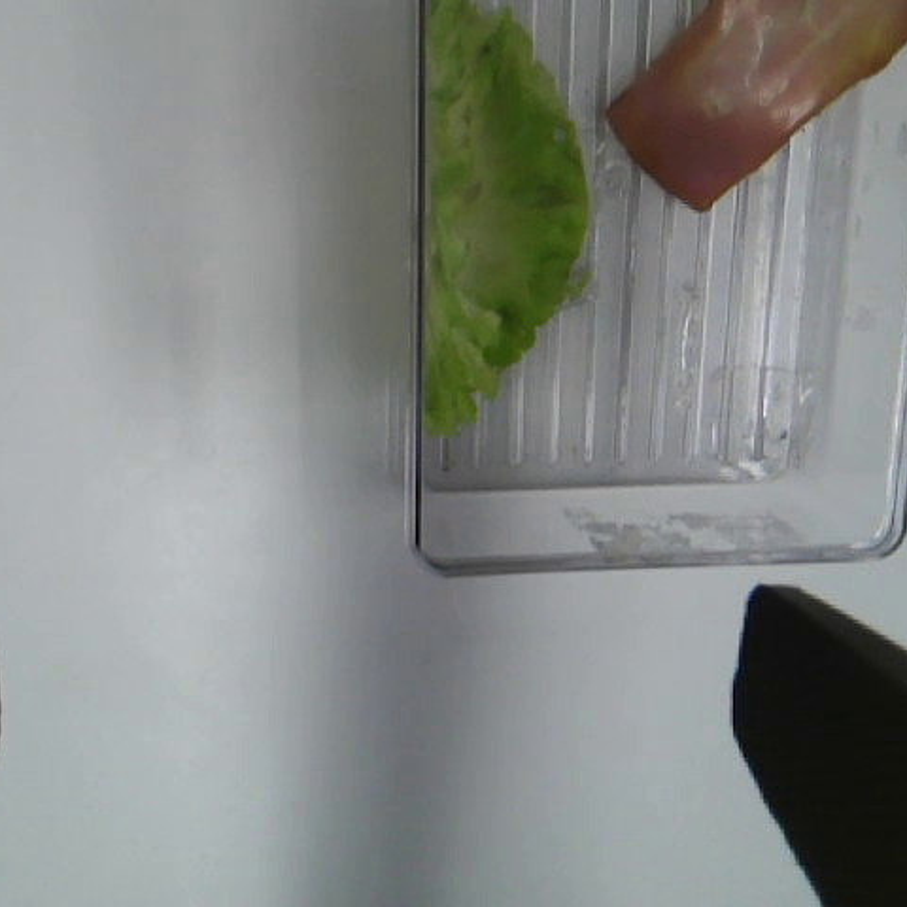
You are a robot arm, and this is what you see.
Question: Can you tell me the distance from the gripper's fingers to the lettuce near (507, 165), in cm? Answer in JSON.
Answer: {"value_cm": 18.1}

